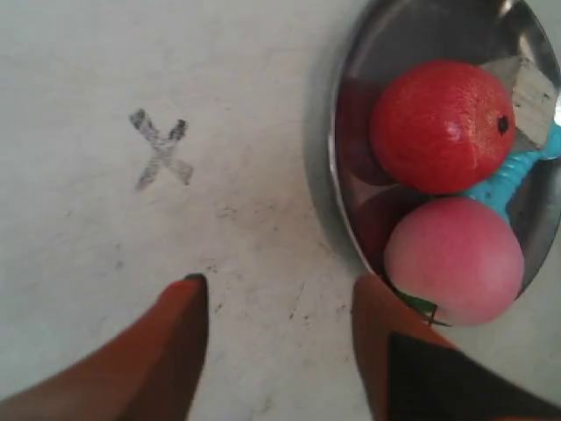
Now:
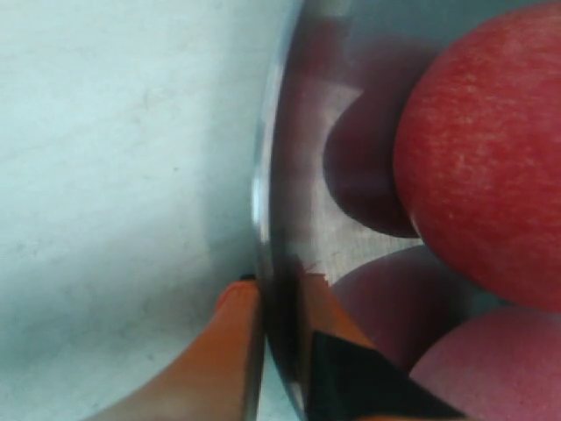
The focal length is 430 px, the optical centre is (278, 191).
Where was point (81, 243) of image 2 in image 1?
[244, 125]
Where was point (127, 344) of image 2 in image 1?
[256, 177]
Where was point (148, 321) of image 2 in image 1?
[265, 169]
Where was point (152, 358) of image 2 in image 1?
[265, 187]
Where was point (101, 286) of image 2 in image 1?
[249, 146]
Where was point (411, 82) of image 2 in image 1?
[386, 84]
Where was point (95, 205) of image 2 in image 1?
[252, 110]
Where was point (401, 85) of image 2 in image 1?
[381, 84]
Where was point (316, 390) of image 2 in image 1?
on the gripper
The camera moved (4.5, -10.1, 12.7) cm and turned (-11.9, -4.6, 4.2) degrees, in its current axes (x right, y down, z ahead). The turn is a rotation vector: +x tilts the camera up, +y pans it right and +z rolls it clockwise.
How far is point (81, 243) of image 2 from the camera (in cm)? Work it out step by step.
In image 1: (244, 125)
Lens distortion: small
Corrected for the turn = (244, 125) rotated by (11.9, 4.6, -4.2) degrees = (269, 31)
Parallax in y = 31 - 243 = -212 px
Pixels from centre = 31 - 191 = -160 px
Depth = (focal length · move down - pixels from centre · move ahead) / parallax = (430 · (-10.1) - (-160) · 12.7) / (-212) = (-4343 - (-2032)) / (-212) = -2311 / (-212) = 10.9 cm
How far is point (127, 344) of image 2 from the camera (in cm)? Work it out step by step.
In image 1: (256, 177)
Lens distortion: small
Corrected for the turn = (256, 177) rotated by (11.9, 4.6, -4.2) degrees = (286, 86)
Parallax in y = 86 - 344 = -258 px
Pixels from centre = 86 - 191 = -105 px
Depth = (focal length · move down - pixels from centre · move ahead) / parallax = (430 · (-10.1) - (-105) · 12.7) / (-258) = (-4343 - (-1333.5)) / (-258) = -3009.5 / (-258) = 11.7 cm
